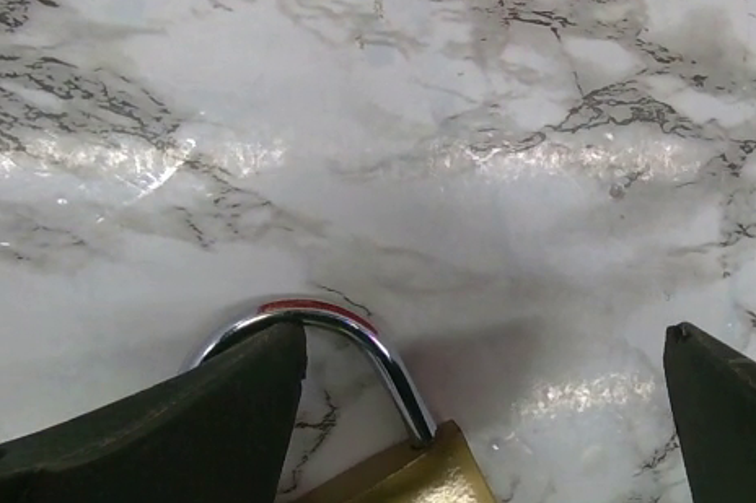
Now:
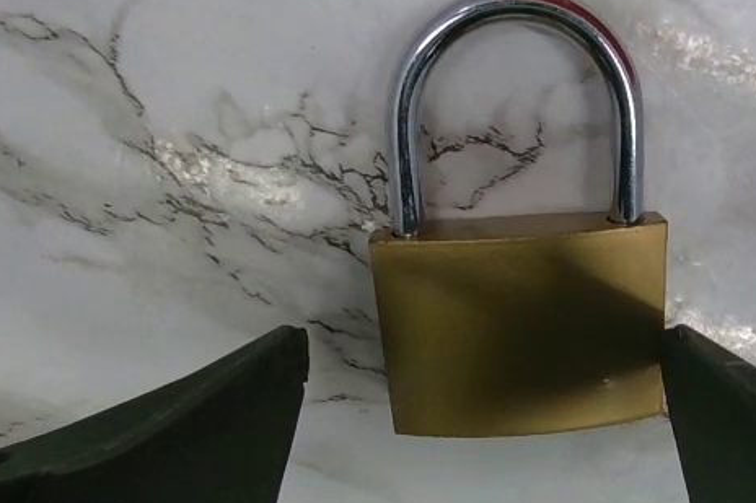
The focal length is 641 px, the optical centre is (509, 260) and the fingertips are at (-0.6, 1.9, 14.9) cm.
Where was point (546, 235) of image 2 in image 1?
[371, 487]
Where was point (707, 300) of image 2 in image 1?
[533, 470]
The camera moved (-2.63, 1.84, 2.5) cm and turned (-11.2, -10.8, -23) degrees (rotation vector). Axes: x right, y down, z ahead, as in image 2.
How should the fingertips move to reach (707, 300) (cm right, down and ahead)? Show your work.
Match in image 1: (533, 470)
Lens distortion: small
Corrected for the turn = (533, 470) rotated by (11.2, 10.8, 23) degrees = (592, 359)
Disparity in x = 592 - 707 = -115 px
Pixels from centre = 592 - 509 = 83 px
Depth = (focal length * move right - pixels from centre * move ahead) / disparity = (641 * (-2.63) - 83 * 2.5) / (-115) = (-1685.83 - 207.5) / (-115) = -1893.33 / (-115) = 16.5 cm
Right of the camera = (x - centre x) * depth / focal length = (707 - 509) * 16.5 / 641 = 5.1 cm
Down from the camera = (y - centre y) * depth / focal length = (300 - 260) * 16.5 / 641 = 1.0 cm
Offset = (right, down, depth) - fingertips = (5.1, 1.0, 16.5) - (-0.6, 1.9, 14.9) = (5.7, -0.9, 1.6) cm
Between the fingers? no
